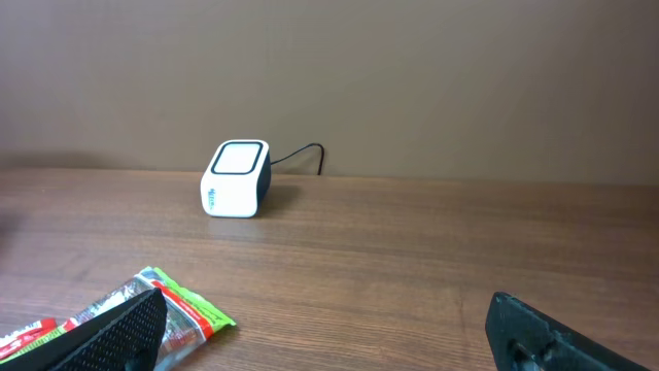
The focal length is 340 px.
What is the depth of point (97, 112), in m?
0.68
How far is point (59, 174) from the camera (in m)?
0.71
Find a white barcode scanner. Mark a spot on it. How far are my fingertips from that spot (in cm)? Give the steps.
Where the fingertips would meet: pixel (325, 307), depth ~ 9.5 cm
White barcode scanner: pixel (234, 187), depth ~ 49.2 cm
Ahead = object depth - fingertip depth = 49.2 - 9.5 = 39.7 cm
Right of the fingertips ~ -13.5 cm
Down from the fingertips ~ -3.1 cm
Total distance = sqrt(ahead**2 + right**2 + down**2) = sqrt(39.7**2 + (-13.5)**2 + (-3.1)**2) = 42.0 cm
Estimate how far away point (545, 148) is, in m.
0.56
